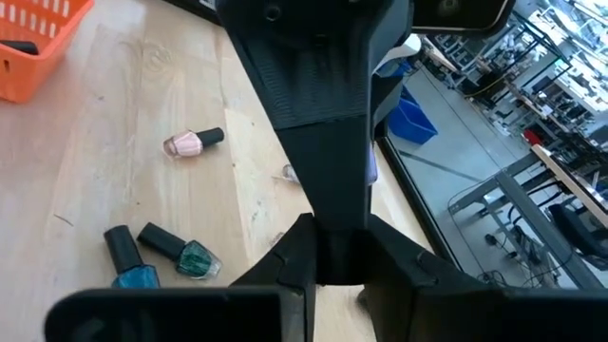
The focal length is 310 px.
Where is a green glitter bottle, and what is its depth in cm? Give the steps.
Position in the image: (197, 262)
Endpoints: (145, 225), (215, 277)
Span in pixels = √((215 − 145)² + (277 − 225)²) = 87 px
Real span ≈ 6.3 cm
Depth = focal length × real span / span in pixels = 310 × 6.3 / 87 = 22.4 cm
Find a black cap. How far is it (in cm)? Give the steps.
Position in the image: (119, 238)
Endpoints: (114, 228), (130, 268)
Span in pixels = √((130 − 114)² + (268 − 228)²) = 43 px
Real span ≈ 2.9 cm
Depth = focal length × real span / span in pixels = 310 × 2.9 / 43 = 20.9 cm
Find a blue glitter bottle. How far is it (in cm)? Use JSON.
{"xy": [138, 276], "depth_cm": 19.3}
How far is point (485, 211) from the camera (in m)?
2.98
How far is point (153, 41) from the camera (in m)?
0.38
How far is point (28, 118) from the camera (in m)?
0.23
